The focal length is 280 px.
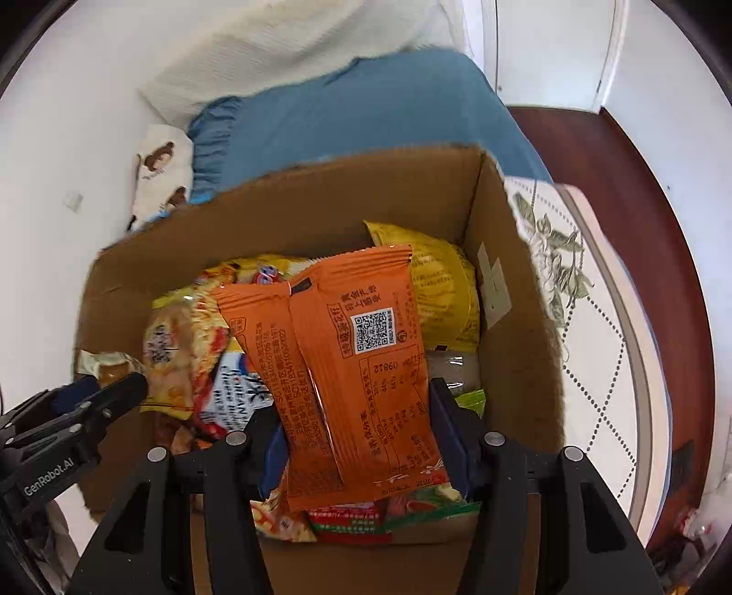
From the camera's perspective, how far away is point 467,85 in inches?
27.54

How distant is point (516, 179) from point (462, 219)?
0.140m

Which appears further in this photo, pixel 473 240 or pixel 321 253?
pixel 321 253

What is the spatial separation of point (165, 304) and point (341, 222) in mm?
192

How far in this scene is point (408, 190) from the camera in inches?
6.15

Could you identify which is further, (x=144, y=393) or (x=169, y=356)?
(x=169, y=356)

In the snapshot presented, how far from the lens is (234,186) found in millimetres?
147

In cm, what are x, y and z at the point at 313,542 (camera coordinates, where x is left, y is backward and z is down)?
(4.2, -16.7, 18.5)

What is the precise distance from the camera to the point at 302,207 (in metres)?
0.165

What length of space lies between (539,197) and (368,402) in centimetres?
25.9

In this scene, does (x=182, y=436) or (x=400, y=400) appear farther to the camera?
(x=182, y=436)

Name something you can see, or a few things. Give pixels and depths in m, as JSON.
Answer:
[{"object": "orange snack packet", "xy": [352, 365], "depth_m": 0.099}]

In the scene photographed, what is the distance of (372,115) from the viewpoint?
30.09 inches

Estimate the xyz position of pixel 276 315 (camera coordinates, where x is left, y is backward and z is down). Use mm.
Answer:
(31, -96, 2)

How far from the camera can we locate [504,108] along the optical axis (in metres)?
0.664

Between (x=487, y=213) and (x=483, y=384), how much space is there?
0.113 meters

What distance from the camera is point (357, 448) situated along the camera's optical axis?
10.2cm

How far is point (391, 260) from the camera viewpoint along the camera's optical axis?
0.100 metres
